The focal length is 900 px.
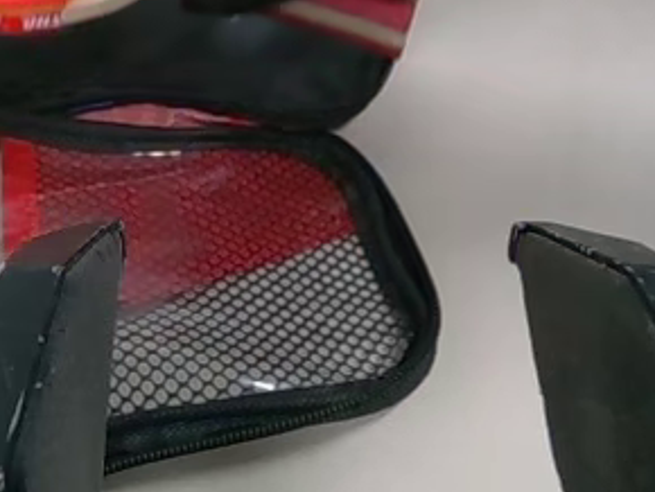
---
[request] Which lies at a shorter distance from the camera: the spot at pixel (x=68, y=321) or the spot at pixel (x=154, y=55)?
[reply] Looks like the spot at pixel (x=68, y=321).
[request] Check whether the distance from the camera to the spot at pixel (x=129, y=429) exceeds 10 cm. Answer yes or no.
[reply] Yes
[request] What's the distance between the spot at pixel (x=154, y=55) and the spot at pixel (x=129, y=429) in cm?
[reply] Estimated: 15.5 cm.
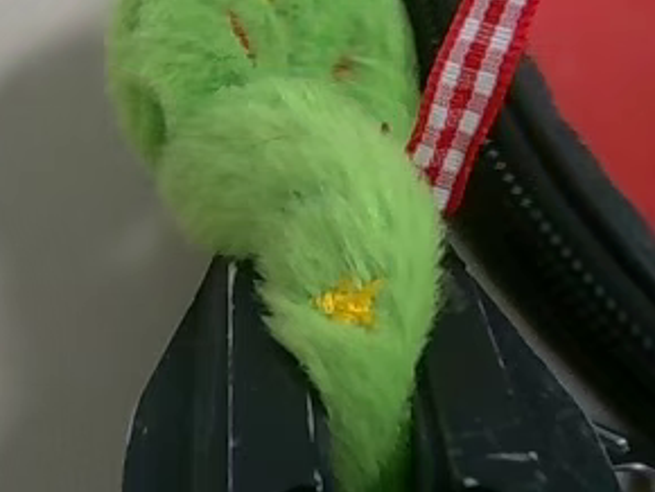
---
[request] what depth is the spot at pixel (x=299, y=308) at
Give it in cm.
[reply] I'd estimate 6.9 cm.
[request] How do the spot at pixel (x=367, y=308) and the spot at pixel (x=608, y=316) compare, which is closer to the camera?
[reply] The spot at pixel (x=367, y=308).
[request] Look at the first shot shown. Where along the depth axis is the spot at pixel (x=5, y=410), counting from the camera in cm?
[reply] It's roughly 6.4 cm from the lens.
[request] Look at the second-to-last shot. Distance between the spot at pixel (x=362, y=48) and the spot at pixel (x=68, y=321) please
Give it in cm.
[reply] It's about 26.1 cm.
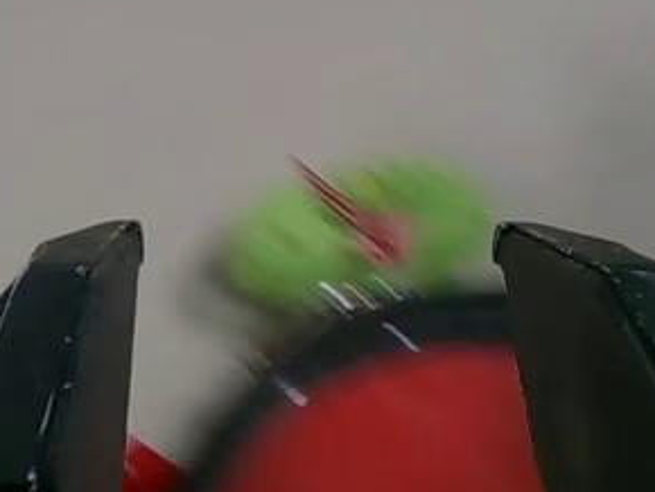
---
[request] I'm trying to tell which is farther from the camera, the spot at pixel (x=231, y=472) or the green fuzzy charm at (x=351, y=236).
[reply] The green fuzzy charm at (x=351, y=236), it's more distant.
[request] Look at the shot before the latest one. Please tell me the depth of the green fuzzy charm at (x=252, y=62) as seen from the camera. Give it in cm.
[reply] About 8.7 cm from the camera.
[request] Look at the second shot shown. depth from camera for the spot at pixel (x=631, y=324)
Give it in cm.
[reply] It's roughly 9.9 cm from the lens.
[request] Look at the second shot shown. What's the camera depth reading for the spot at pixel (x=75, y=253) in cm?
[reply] Close to 10.8 cm.
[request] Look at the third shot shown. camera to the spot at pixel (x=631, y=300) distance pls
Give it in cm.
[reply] About 7.7 cm.
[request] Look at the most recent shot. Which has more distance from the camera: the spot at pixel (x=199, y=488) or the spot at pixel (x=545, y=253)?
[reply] The spot at pixel (x=199, y=488) sits farther back.
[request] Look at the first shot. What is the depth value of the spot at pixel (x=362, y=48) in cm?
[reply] Roughly 32.1 cm from the viewpoint.
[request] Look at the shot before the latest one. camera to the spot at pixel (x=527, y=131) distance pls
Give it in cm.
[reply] Estimated at 10.1 cm.
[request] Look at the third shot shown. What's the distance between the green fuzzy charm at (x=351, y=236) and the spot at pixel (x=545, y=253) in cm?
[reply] approx 16.9 cm
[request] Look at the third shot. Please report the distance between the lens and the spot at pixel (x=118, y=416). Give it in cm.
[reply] It's roughly 8.4 cm from the lens.
